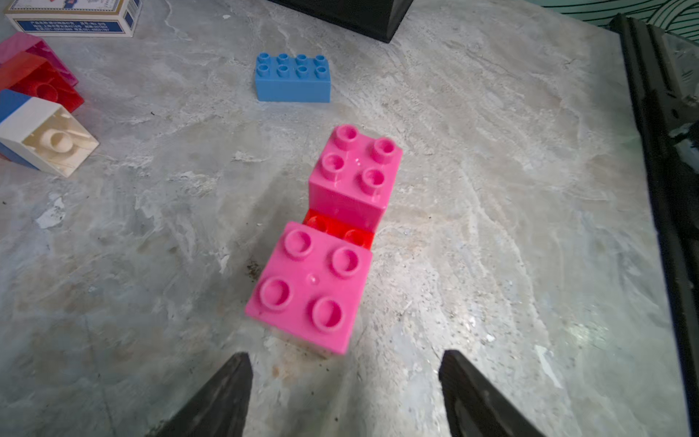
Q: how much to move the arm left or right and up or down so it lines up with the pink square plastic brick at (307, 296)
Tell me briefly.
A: Just 12 mm left and 36 mm up.
